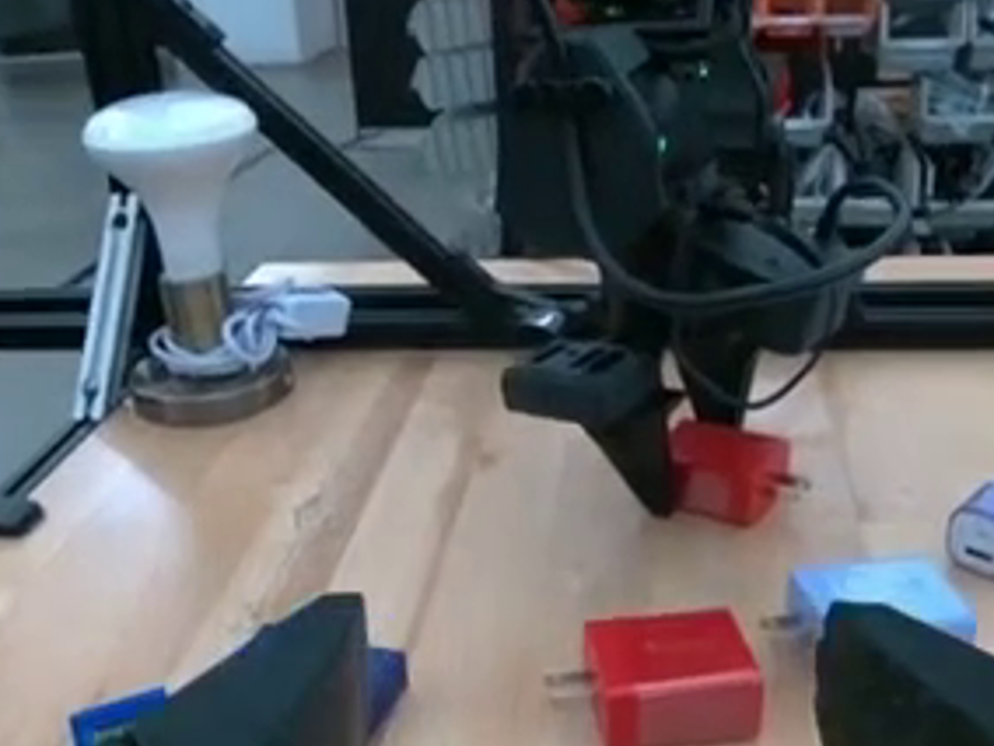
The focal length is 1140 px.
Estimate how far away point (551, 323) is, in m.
0.710
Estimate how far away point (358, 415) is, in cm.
65.7
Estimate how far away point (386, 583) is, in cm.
49.9
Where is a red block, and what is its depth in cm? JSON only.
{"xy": [670, 663], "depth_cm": 39.3}
